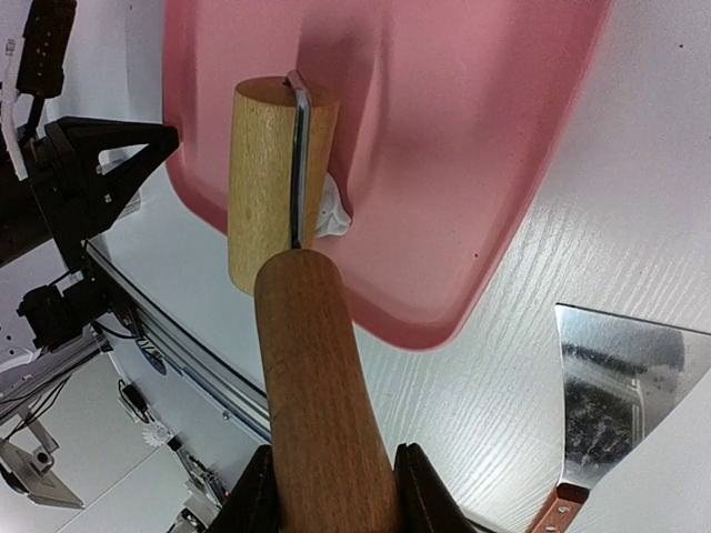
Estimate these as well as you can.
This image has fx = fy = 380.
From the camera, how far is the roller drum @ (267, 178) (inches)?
~6 in

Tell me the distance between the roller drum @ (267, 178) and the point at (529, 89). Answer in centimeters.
~10 cm

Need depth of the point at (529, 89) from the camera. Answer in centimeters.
~11 cm

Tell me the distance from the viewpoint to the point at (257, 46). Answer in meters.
~0.17 m

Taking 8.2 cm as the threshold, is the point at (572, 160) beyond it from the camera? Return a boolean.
true

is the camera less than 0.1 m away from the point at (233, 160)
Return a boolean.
false

